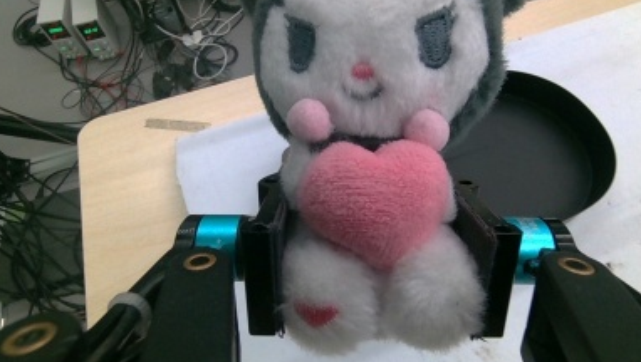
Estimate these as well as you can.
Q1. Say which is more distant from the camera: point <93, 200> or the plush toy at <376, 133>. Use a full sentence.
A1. Seen from the camera, of point <93, 200> and the plush toy at <376, 133> the further one is point <93, 200>.

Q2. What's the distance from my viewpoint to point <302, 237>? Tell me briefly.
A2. Point <302, 237> appears at a camera distance of 6.5 centimeters.

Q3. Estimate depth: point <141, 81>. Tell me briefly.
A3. The scene depth at point <141, 81> is 127.2 centimeters.

